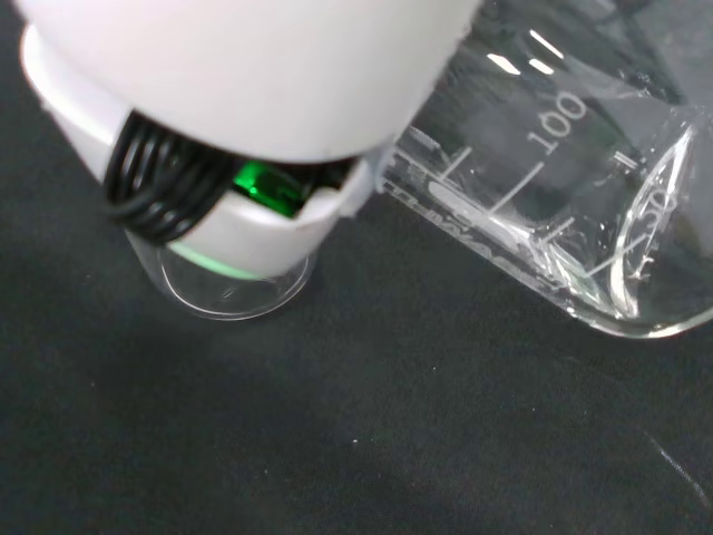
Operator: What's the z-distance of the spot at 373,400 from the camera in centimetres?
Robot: 22.1
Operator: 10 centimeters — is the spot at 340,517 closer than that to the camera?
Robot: No.
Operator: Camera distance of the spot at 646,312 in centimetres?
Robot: 23.8
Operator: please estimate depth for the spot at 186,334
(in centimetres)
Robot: 22.9
